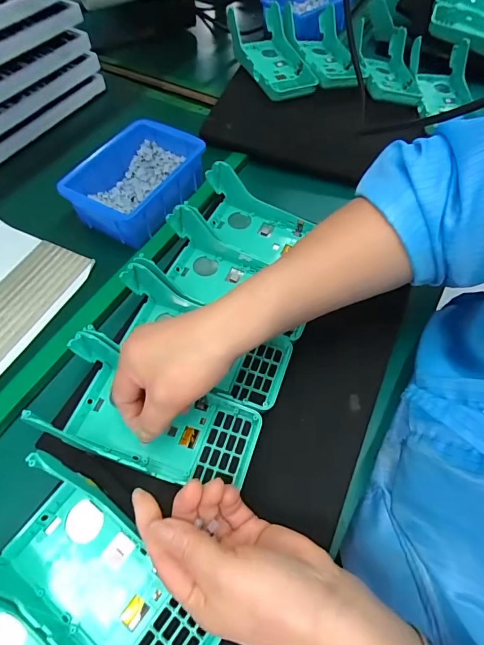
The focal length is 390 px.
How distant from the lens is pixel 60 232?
0.445m

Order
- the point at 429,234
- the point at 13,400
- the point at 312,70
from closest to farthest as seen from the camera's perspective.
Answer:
the point at 429,234, the point at 13,400, the point at 312,70

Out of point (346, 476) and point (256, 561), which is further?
point (346, 476)

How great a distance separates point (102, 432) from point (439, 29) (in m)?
0.768

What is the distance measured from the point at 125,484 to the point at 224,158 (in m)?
0.416

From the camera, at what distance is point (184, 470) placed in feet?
1.048

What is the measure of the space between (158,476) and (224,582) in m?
0.117

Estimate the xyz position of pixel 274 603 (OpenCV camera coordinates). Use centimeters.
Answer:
(1.8, 15.0, 21.0)

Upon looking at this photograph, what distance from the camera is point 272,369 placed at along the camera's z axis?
1.216 ft

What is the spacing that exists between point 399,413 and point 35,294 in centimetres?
38.1

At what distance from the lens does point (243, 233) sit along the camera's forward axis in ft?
1.465

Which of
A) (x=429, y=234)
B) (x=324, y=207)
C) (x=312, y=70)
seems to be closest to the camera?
(x=429, y=234)

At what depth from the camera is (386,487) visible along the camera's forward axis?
329 millimetres

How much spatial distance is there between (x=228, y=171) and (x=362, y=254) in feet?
0.722

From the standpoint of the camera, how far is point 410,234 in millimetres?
270

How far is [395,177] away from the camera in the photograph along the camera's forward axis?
283mm

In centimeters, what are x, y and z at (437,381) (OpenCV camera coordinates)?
(12.6, 3.8, 25.1)

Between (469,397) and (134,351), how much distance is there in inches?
8.19

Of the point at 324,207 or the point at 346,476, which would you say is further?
the point at 324,207

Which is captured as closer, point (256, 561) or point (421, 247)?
point (256, 561)

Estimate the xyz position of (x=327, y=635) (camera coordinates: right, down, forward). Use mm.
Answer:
(45, 165, 206)

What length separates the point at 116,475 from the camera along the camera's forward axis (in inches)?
12.60

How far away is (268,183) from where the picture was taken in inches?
20.43
